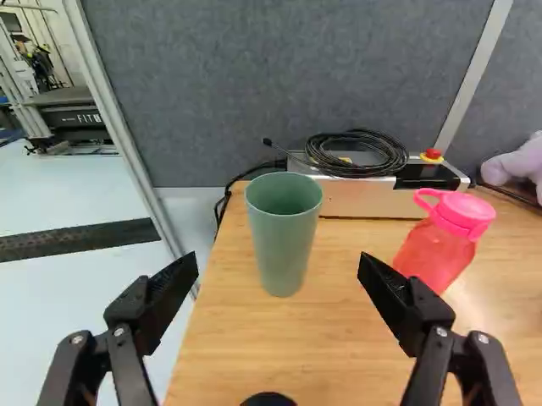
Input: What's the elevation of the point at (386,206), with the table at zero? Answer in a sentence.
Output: Its height is 4.2 centimetres.
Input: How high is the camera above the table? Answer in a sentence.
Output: The camera is at 28.6 centimetres.
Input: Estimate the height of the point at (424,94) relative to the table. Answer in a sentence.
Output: Its height is 21.4 centimetres.
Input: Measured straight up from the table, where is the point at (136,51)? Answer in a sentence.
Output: It's 28.9 centimetres up.
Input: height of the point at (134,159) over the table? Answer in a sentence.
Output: It's 5.4 centimetres up.
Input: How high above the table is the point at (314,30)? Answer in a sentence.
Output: Its height is 32.2 centimetres.
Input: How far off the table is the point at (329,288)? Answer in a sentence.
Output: Its height is 0.0 centimetres.
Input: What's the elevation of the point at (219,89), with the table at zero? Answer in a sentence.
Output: It's 21.6 centimetres up.
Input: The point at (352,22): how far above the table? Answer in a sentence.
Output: It's 33.7 centimetres up.
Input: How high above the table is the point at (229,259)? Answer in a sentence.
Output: It's 0.0 centimetres up.
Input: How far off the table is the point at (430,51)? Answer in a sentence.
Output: Its height is 29.5 centimetres.
